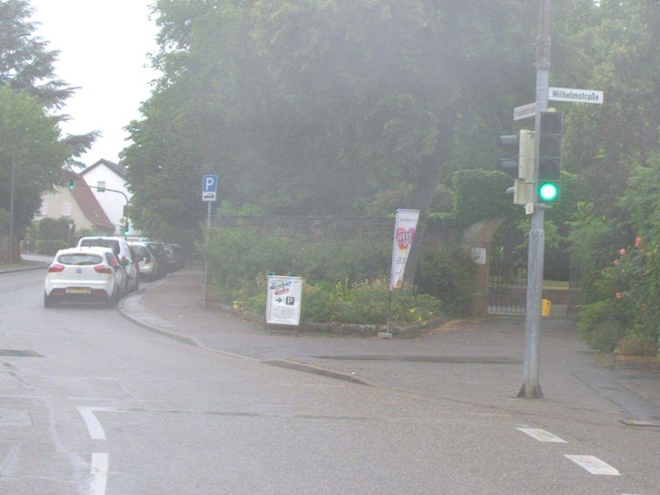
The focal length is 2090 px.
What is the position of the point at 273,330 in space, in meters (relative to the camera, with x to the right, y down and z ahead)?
(-1.05, 1.52, 38.58)

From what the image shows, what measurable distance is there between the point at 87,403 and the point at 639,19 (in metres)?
41.1

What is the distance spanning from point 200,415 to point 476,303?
27658mm

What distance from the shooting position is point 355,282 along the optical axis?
1694 inches

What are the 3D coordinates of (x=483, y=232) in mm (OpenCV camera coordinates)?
(3569, -351, 48535)

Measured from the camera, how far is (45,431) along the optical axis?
57.3 feet

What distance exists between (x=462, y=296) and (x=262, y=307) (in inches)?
209

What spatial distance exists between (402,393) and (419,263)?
14470 millimetres

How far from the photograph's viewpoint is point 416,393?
2514cm

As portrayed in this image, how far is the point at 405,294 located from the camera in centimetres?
4058

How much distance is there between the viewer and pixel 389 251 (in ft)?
151

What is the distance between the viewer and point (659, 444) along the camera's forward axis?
19358 millimetres

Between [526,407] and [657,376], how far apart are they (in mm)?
6698

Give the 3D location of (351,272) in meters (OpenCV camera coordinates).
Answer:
(0.47, 0.54, 45.94)

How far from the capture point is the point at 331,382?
26.3 meters

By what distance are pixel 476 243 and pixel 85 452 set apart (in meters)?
32.4

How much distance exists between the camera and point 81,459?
15.3 meters

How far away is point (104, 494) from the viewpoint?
13.0 meters
